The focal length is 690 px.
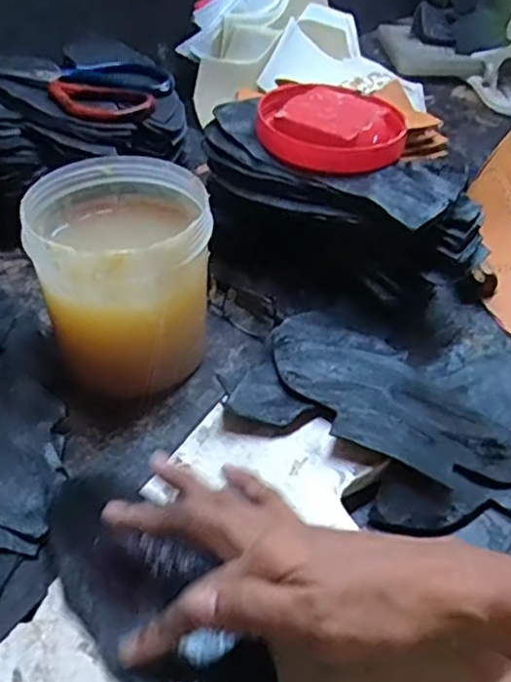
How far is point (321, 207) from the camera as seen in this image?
1.744 feet

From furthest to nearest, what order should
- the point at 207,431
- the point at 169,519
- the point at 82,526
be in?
the point at 207,431 → the point at 82,526 → the point at 169,519

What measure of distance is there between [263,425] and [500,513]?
6.19 inches

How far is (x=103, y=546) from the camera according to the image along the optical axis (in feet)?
1.252

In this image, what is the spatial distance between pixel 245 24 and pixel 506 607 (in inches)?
27.14

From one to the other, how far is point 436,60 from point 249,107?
49.8 cm

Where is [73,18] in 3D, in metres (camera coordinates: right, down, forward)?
(-0.197, -0.349, 0.746)

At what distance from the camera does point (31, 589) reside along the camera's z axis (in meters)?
0.388

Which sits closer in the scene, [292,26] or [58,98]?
[58,98]

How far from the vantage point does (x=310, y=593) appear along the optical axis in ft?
0.940

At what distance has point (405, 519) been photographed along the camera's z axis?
414mm

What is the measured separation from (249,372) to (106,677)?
0.210 meters

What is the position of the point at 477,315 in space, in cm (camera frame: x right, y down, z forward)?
(18.6, -2.2, 57.2)

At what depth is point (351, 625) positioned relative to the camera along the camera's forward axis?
0.930ft

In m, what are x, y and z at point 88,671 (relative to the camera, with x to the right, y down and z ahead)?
(-0.079, 0.157, 0.335)

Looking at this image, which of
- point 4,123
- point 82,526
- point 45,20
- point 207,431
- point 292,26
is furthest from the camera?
point 292,26

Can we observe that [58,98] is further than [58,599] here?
Yes

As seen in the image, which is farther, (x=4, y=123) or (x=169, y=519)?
(x=4, y=123)

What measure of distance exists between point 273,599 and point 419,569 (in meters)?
0.072

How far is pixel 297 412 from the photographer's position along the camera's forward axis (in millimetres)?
445

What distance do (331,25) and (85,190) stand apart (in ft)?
1.696

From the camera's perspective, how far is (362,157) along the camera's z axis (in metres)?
0.522

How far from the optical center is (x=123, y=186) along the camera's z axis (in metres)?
0.501
